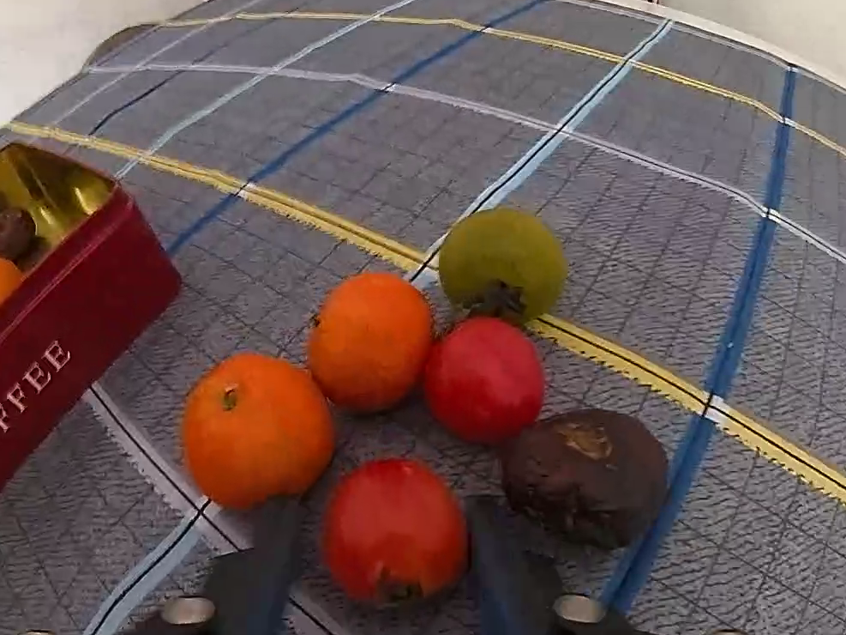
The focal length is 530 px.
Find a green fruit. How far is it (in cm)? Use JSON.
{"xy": [501, 262], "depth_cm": 13.6}
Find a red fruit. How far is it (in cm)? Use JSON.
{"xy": [396, 542], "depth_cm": 10.1}
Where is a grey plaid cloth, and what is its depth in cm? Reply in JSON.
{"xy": [771, 306], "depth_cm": 14.4}
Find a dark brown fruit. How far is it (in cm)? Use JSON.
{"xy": [587, 477], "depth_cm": 10.1}
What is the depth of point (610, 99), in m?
0.228
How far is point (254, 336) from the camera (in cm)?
17.3
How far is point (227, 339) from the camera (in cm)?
17.5
